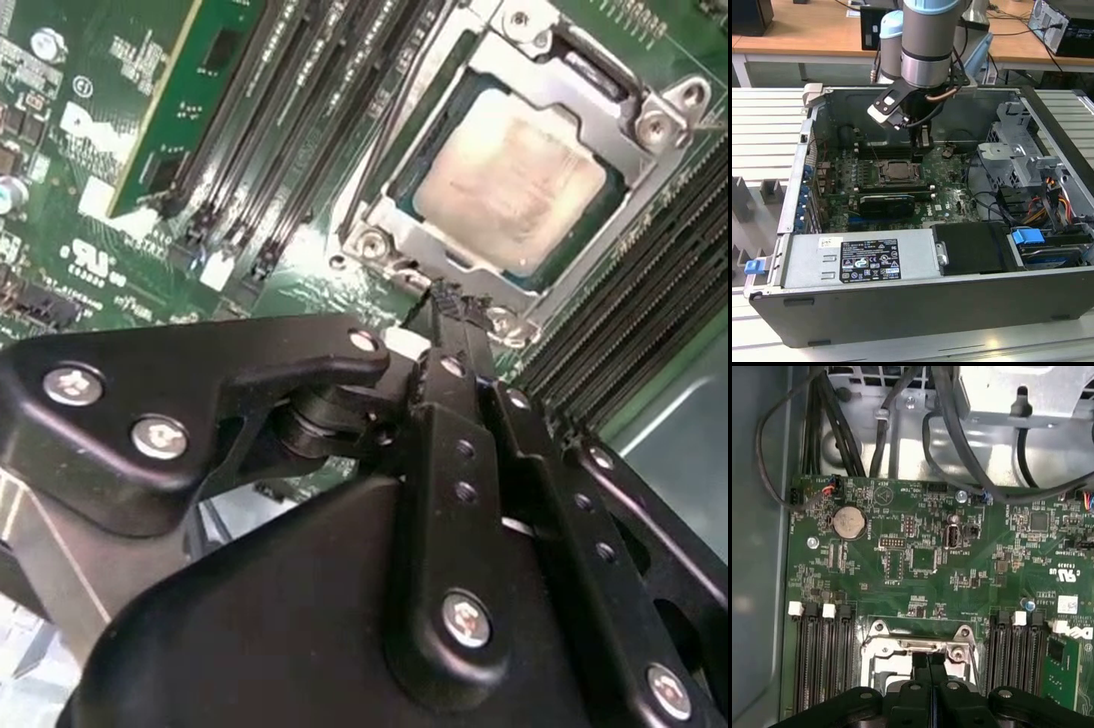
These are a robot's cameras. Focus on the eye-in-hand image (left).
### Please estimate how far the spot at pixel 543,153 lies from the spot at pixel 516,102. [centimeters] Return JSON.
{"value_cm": 1.5}

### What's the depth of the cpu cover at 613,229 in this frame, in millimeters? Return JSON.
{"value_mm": 173}

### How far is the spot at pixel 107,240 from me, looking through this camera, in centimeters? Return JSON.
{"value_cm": 18.7}

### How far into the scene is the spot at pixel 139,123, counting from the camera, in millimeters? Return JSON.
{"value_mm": 168}

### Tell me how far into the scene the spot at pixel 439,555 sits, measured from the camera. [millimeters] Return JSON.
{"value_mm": 68}

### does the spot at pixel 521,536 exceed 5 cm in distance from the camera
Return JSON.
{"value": true}

